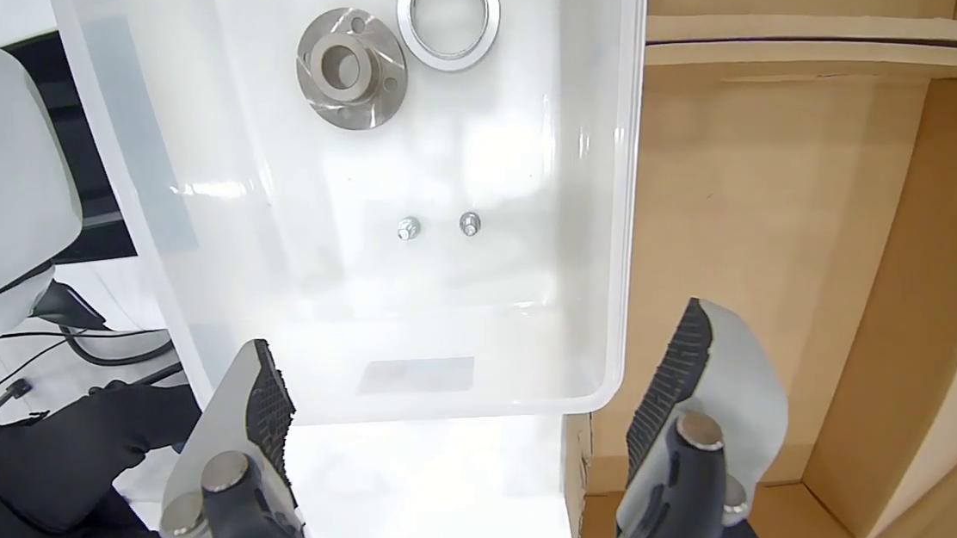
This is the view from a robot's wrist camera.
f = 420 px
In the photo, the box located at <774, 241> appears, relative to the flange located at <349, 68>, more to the right.
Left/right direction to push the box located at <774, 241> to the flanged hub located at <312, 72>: left.
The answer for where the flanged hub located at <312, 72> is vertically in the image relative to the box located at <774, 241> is up.
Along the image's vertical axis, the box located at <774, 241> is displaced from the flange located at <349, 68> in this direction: down.
